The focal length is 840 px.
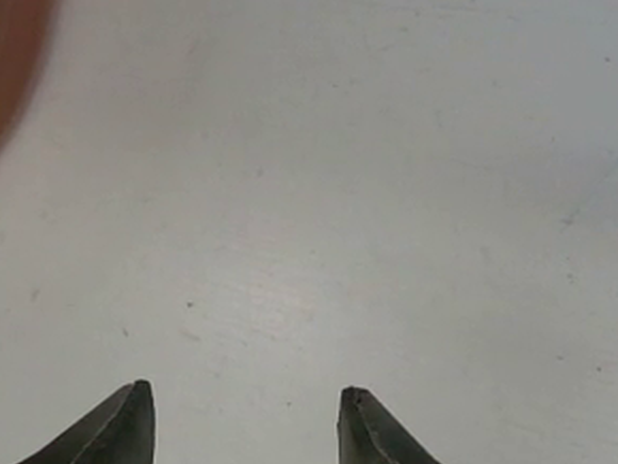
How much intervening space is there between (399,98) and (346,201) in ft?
0.166

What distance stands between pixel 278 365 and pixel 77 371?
11.0 centimetres

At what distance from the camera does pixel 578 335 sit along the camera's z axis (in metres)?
0.302

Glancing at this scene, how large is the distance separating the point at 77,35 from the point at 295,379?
0.839ft

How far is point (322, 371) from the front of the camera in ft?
1.120

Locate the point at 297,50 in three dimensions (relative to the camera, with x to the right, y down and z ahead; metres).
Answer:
(-0.006, -0.086, 0.407)

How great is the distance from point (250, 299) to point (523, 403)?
0.420ft

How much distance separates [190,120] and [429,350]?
17.7 centimetres

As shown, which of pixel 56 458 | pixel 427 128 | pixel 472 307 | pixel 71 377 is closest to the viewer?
pixel 56 458

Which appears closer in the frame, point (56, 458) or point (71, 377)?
point (56, 458)

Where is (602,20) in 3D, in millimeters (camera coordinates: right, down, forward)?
(116, -83, 343)

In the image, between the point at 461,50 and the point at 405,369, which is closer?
the point at 405,369

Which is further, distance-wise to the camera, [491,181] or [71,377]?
[71,377]

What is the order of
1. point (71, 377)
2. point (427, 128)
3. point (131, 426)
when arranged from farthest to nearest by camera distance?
point (71, 377) > point (427, 128) > point (131, 426)

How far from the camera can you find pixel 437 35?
14.77 inches

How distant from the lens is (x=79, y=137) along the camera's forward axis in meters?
0.454

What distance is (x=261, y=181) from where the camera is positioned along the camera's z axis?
38.9 cm

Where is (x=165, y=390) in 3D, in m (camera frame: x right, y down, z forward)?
(-0.065, 0.072, 0.372)

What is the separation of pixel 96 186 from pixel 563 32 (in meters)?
0.237

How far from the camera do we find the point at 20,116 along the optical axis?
1.585ft

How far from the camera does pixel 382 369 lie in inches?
13.00

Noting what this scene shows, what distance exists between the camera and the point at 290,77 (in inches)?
15.87

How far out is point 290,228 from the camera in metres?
0.373
